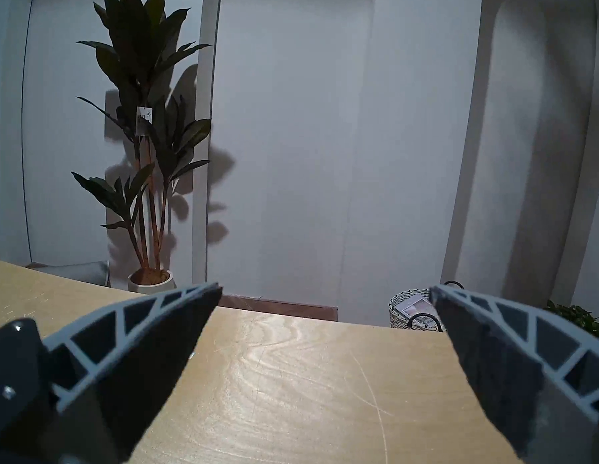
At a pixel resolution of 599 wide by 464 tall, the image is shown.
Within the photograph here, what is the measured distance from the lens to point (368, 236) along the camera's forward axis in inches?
64.25

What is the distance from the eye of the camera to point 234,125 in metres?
1.723

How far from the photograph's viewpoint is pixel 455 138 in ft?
4.706

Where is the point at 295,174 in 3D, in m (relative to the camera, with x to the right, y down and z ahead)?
(-0.029, -0.306, 1.761)

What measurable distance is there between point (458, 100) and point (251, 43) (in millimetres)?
1088

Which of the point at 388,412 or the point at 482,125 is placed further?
the point at 482,125

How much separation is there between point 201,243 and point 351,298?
0.881 metres

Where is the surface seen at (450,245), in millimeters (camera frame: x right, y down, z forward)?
(854, 92, 1776)

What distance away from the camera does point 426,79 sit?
1.371 metres

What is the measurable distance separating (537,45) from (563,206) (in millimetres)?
922

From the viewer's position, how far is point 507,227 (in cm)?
171.2

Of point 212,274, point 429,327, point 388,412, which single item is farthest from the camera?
point 212,274

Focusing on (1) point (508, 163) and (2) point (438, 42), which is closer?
(2) point (438, 42)

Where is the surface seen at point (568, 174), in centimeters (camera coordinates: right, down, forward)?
(152.5, -30.5, 158.6)

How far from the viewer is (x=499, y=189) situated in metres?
1.659

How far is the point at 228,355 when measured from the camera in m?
0.358

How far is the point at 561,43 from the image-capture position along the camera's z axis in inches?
54.81

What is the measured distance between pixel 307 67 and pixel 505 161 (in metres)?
1.190

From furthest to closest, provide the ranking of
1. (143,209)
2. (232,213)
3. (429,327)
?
1. (232,213)
2. (143,209)
3. (429,327)

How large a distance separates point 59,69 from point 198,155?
105.5 centimetres

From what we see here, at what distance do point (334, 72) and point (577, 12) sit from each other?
144.8 cm

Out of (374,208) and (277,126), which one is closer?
(374,208)

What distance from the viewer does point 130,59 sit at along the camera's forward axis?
4.021 feet
